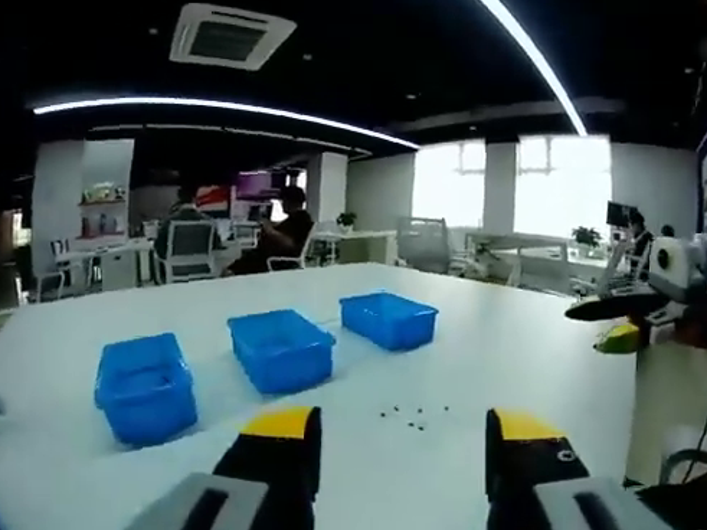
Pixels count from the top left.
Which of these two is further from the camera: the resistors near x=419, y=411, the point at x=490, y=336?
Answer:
The point at x=490, y=336, I'd say.
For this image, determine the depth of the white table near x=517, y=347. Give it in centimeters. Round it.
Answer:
Around 46 cm.
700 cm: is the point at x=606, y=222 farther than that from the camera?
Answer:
No.
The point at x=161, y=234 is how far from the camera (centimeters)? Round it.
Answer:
The camera is 227 cm from the point at x=161, y=234.
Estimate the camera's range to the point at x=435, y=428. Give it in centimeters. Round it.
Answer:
The point at x=435, y=428 sits about 28 cm away.
